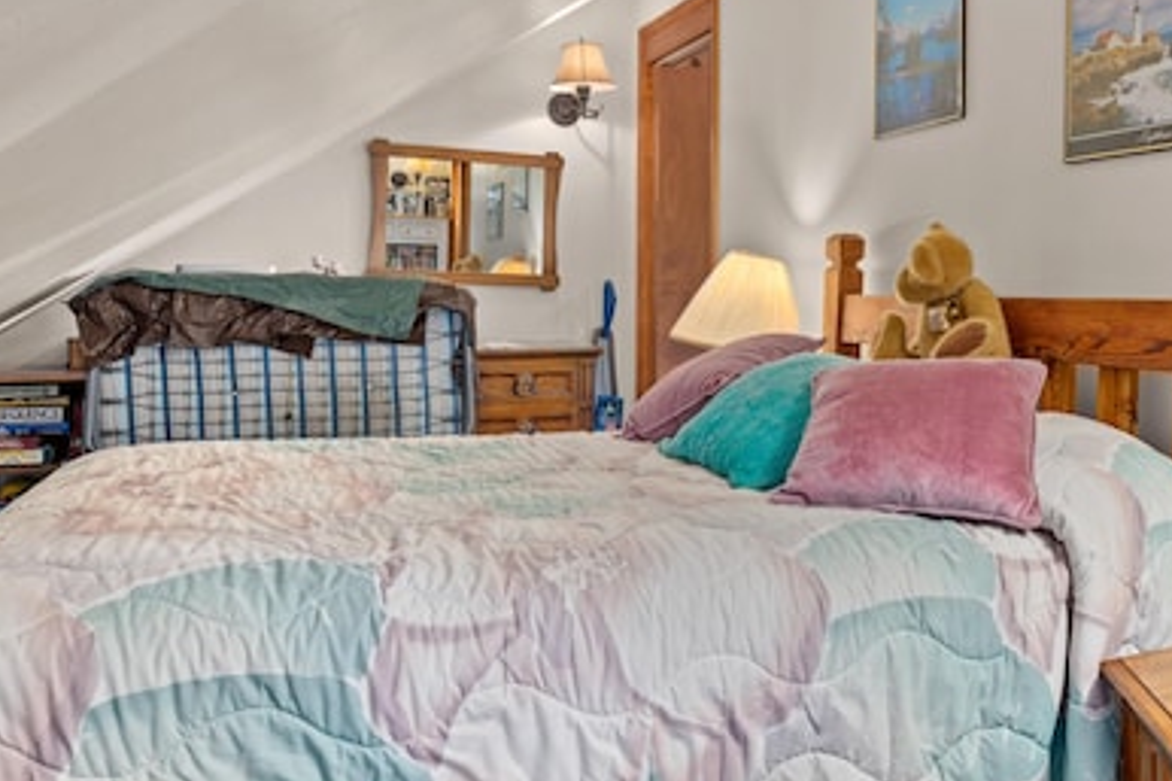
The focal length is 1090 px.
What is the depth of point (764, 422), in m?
2.150
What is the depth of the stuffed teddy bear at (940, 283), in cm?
231.2
